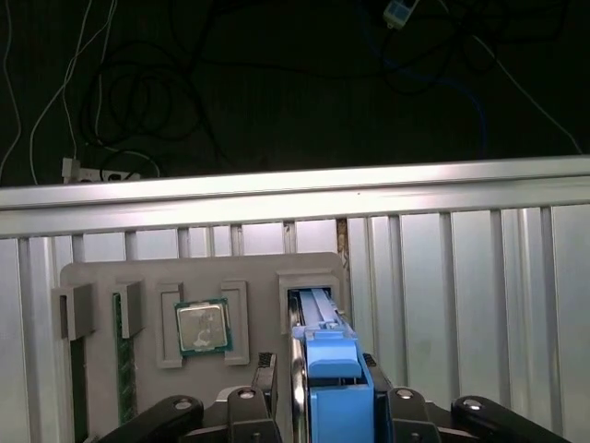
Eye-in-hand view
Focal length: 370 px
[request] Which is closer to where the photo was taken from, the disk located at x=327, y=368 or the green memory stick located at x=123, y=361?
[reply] The disk is closer.
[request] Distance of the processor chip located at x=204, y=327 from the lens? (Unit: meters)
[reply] Roughly 0.254 m.
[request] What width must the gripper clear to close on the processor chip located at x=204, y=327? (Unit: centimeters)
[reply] Looks like 3.6 cm.
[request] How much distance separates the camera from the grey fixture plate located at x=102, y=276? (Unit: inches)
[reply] Its depth is about 10.3 in.
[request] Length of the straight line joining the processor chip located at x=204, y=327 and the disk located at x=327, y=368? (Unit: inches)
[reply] Straight line: 6.2 in.
